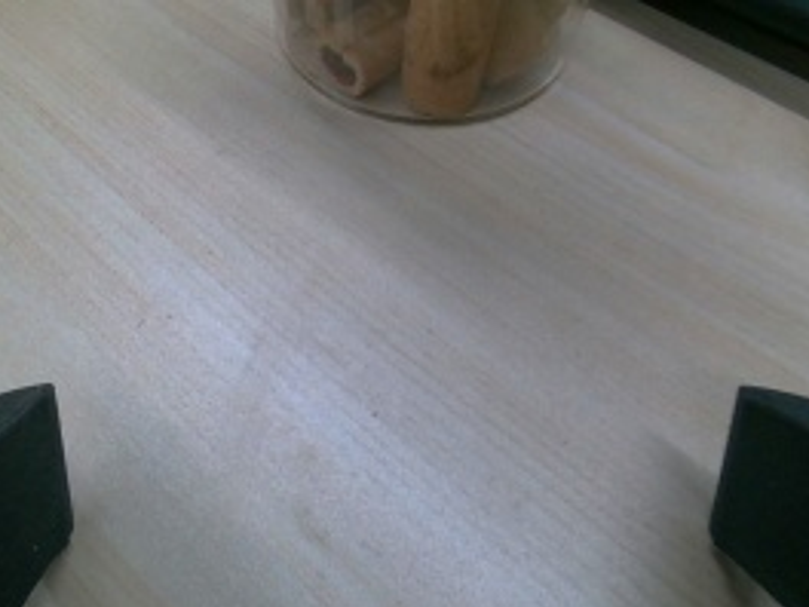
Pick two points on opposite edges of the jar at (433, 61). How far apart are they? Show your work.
Actual span ~ 5.5 cm
Edges: (292, 61), (562, 61)
Apparent span = 562 - 292 = 270 px
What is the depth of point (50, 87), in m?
0.138
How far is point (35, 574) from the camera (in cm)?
7.6
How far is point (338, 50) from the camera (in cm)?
12.6
